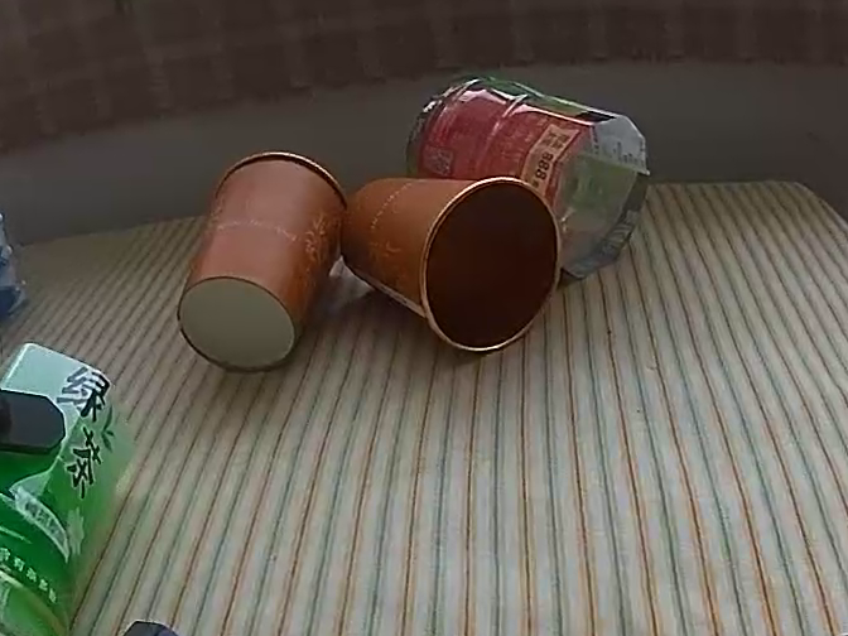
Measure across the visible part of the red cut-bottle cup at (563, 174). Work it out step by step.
Actual size ≈ 11.6 cm
Endpoints: (441, 93), (634, 222)
Size in the image = √((634 - 441)² + (222 - 93)²) = 232 px
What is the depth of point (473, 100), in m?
0.357
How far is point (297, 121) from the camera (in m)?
0.484
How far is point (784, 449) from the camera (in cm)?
27.2
